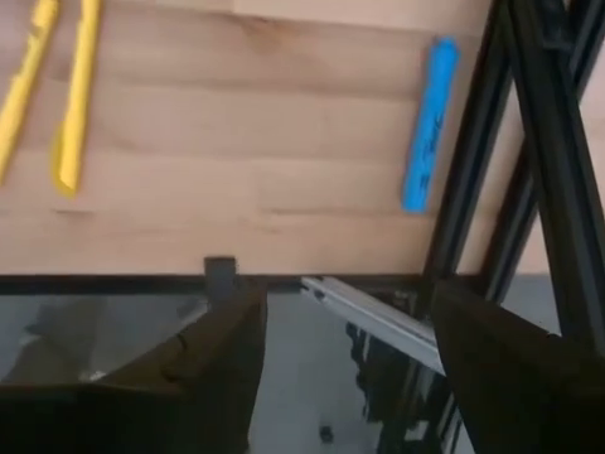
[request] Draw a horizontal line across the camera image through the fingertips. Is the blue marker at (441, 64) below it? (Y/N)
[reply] N.
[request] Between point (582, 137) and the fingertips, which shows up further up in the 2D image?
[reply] Point (582, 137).
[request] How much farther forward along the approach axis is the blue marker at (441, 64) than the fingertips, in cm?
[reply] Approximately 19.5 cm.
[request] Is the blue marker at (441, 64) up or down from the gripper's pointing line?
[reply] Up.
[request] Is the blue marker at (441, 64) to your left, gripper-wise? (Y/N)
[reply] N
